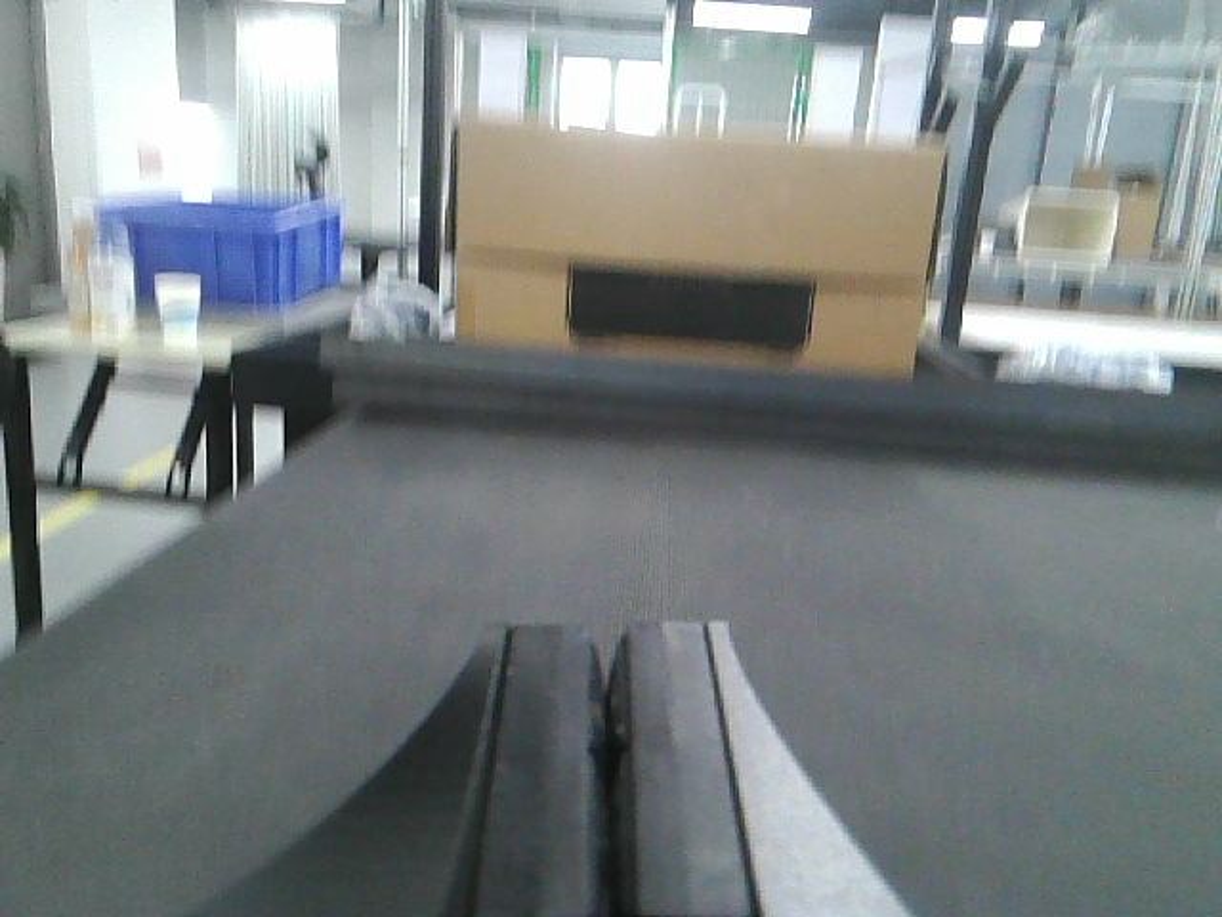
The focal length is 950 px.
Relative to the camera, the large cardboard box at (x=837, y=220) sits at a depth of 0.90 meters.
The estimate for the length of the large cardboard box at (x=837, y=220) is 0.46 meters.
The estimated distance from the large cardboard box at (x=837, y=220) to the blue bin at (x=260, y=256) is 0.97 meters.
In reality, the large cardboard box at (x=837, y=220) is 0.21 meters wide.
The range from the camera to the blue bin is 1.50 meters.
